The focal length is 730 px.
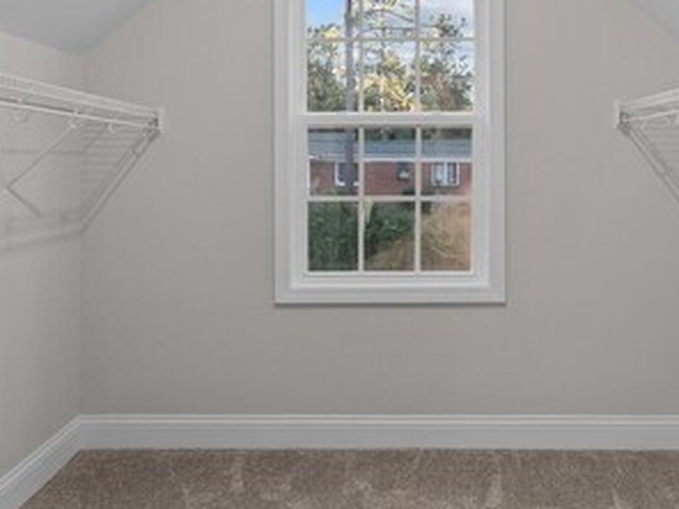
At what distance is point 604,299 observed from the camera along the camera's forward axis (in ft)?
9.65

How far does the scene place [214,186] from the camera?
3006 millimetres

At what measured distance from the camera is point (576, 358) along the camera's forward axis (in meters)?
2.98

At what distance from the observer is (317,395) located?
3093mm

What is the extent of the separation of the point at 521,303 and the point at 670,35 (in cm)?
125

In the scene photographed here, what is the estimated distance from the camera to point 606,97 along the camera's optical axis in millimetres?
2840

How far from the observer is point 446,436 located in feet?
9.99

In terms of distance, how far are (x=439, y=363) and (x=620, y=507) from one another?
33.7 inches

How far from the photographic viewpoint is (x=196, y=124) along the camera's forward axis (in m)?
2.98

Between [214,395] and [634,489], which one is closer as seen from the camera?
[634,489]

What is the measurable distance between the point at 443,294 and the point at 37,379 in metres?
1.54

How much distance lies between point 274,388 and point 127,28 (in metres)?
1.58

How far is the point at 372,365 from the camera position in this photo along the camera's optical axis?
3.07 meters

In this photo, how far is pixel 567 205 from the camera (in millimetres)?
2906

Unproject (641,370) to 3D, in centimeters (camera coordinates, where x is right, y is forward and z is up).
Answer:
(123, 296, -46)

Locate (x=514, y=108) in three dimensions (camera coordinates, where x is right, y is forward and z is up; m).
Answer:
(0.71, 2.87, 0.59)

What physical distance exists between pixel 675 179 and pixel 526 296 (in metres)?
0.76

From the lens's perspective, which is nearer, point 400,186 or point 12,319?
point 12,319

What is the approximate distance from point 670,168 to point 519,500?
141 cm

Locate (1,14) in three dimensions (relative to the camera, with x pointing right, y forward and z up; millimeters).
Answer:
(-1033, 2251, 740)

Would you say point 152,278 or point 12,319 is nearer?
point 12,319
